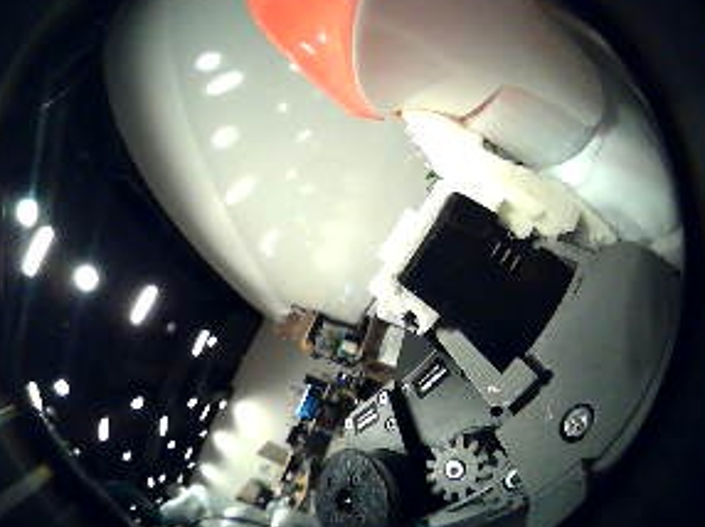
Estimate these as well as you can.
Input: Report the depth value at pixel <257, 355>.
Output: About 557 centimeters.
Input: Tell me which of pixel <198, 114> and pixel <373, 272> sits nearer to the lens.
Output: Looks like pixel <198, 114>.
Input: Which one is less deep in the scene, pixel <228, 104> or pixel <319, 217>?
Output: Pixel <228, 104> is closest.
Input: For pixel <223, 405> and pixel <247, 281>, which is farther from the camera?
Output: Pixel <223, 405> is deeper.
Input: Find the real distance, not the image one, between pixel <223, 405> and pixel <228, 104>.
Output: The distance is about 762 centimeters.
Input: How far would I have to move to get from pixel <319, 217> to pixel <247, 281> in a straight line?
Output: My estimate is 255 centimeters.
